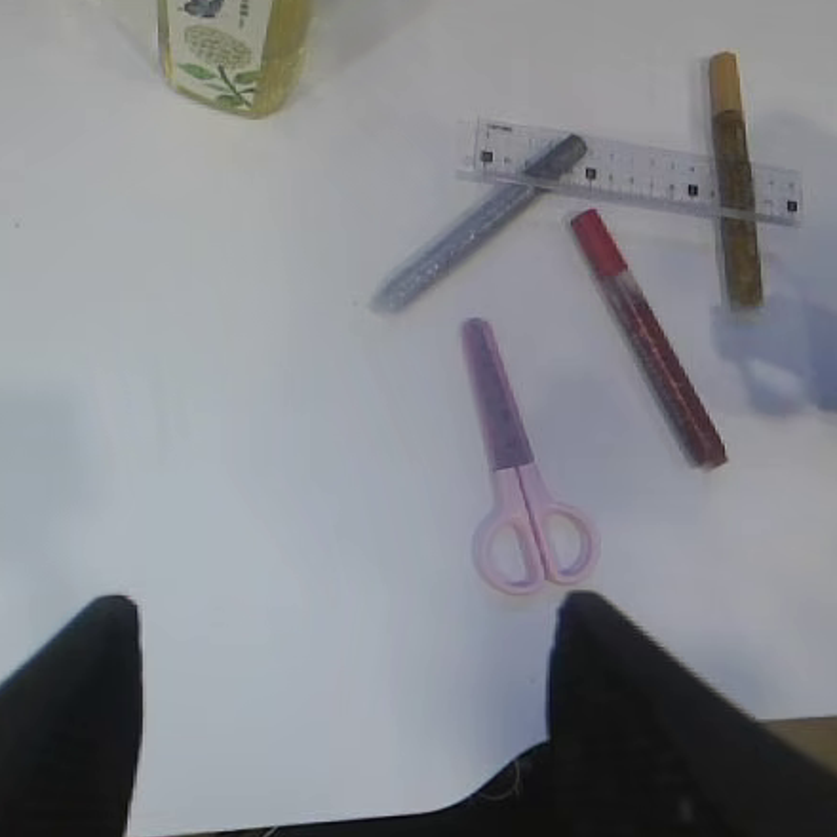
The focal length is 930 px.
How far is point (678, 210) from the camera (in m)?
0.45
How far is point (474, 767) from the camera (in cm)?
38.0
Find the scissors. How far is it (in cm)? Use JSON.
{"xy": [525, 508], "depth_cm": 40.5}
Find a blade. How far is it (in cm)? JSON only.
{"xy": [505, 432], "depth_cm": 40.8}
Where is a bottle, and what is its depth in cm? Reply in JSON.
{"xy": [234, 42], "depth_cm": 37.2}
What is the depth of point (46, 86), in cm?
41.7
